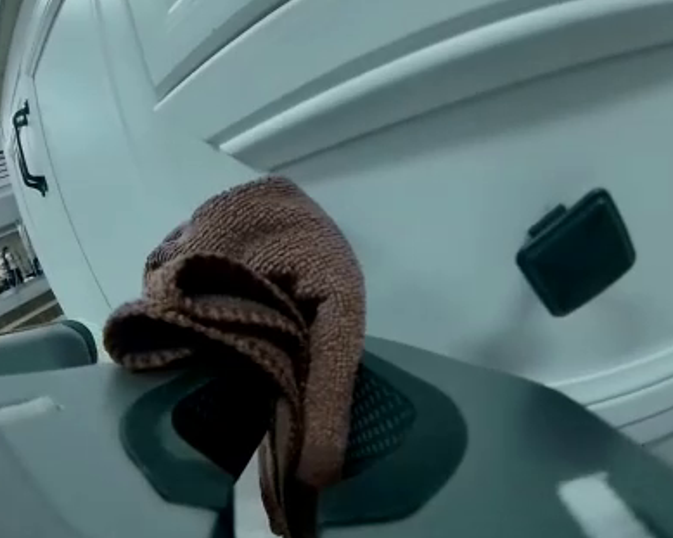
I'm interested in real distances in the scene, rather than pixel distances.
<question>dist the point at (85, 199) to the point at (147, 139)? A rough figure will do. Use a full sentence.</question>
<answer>distance from the point at (85, 199) to the point at (147, 139) is roughly 15cm</answer>
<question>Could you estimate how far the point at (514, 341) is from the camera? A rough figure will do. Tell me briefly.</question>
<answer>From the lens, the point at (514, 341) is about 10cm away.</answer>
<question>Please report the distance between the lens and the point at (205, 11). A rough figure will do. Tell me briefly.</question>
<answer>The depth of the point at (205, 11) is 6cm.</answer>
